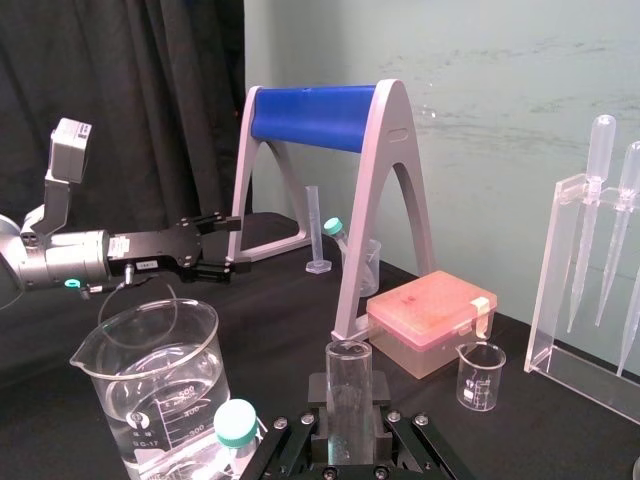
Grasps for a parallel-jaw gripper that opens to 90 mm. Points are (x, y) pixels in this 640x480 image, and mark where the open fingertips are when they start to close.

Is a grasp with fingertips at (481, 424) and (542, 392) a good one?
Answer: No

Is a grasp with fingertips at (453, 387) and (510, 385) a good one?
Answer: Yes

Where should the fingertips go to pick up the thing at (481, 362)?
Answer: [[444, 372], [514, 387]]

